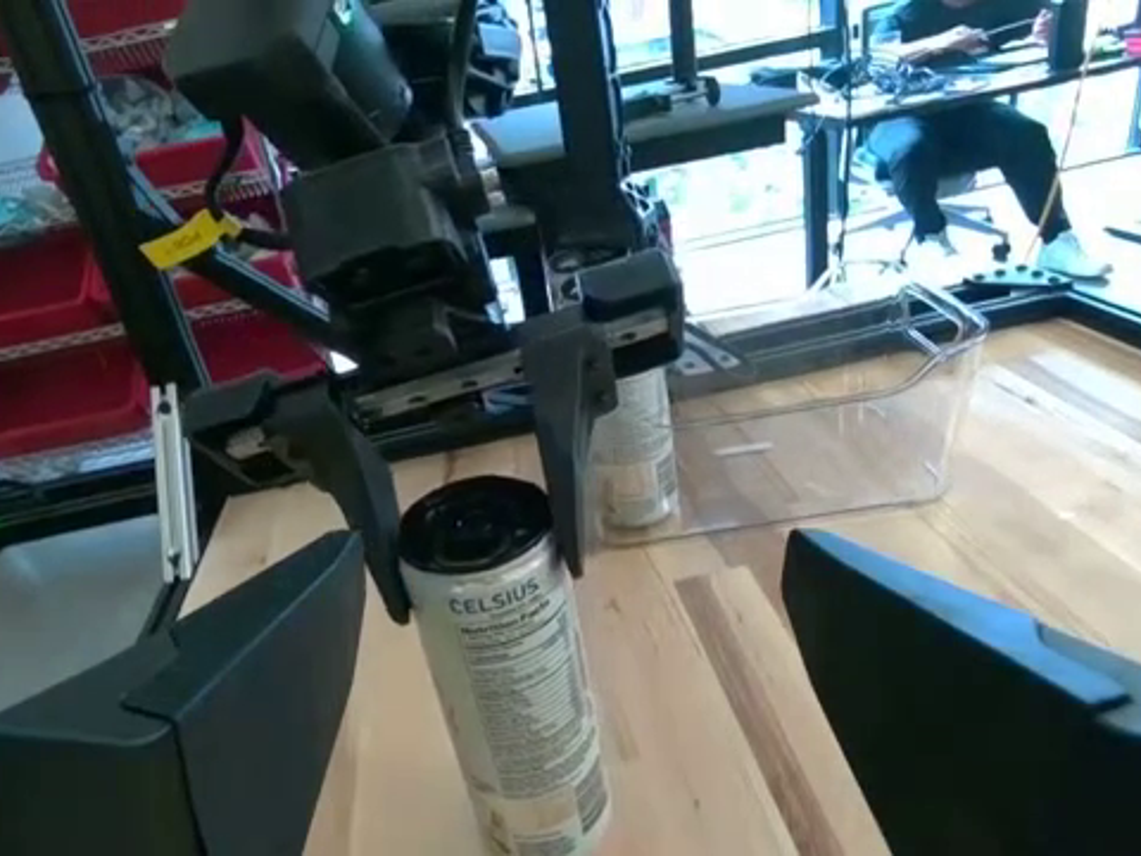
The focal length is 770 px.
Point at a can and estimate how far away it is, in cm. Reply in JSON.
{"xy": [483, 569], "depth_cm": 23.6}
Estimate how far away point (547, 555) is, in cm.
24.5
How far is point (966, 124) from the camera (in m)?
2.892
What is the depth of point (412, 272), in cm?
25.3
